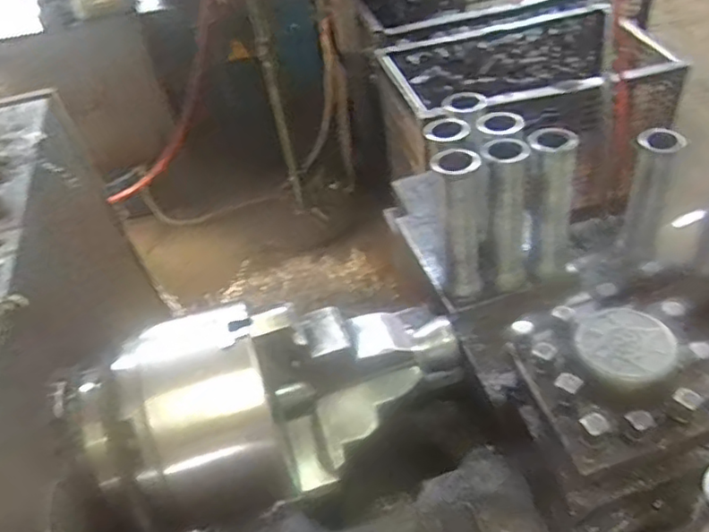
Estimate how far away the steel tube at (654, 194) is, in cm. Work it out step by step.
Opposite edges: (669, 128), (630, 259)
True span ≈ 18.8 cm
Apparent span = sqrt((669 - 630)^2 + (259 - 128)^2) = 137 px
Focal length ≈ 620 px
Distance = focal length * true span / apparent span = 620 * 18.8 / 137 = 85.1 cm
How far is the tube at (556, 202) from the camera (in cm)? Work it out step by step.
Opposite edges: (553, 127), (553, 275)
True span ≈ 18.4 cm
Apparent span = 275 - 127 = 148 px
Distance = focal length * true span / apparent span = 620 * 18.4 / 148 = 77.1 cm
